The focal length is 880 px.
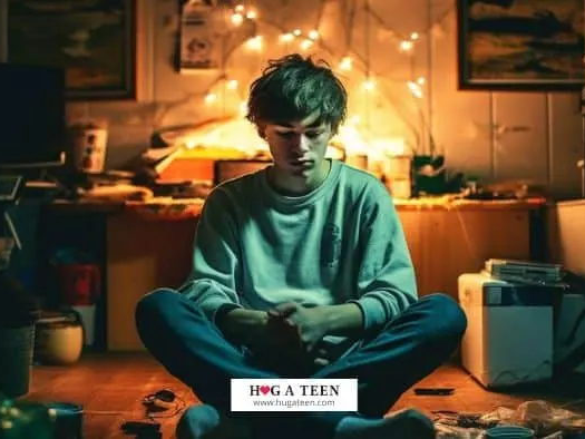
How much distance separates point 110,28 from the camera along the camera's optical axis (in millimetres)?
3757

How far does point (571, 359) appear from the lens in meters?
2.94

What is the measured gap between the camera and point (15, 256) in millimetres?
3694

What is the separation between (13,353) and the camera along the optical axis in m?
2.62

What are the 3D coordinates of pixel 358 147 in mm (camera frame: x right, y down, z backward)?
(279, -305, -3746)

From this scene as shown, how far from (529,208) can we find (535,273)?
55 centimetres

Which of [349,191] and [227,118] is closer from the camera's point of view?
[349,191]

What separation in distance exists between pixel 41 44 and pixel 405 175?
164 centimetres

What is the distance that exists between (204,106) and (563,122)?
5.05 ft

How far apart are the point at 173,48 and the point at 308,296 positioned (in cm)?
216

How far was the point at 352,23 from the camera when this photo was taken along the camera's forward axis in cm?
377

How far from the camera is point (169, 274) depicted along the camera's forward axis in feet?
11.4

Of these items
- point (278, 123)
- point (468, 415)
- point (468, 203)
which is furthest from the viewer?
point (468, 203)

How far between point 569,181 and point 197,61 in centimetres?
167

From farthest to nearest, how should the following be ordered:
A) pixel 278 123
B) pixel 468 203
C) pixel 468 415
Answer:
1. pixel 468 203
2. pixel 468 415
3. pixel 278 123

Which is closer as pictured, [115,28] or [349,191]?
[349,191]

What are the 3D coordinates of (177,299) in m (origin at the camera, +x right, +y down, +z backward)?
(-0.23, 0.16, -1.79)

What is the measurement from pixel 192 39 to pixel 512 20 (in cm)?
135

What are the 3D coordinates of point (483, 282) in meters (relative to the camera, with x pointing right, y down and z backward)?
(0.63, 0.21, -2.91)

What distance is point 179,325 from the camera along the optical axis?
1742 mm

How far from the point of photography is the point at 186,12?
3753mm

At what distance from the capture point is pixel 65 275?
352 cm

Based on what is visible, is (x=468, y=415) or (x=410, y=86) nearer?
(x=468, y=415)
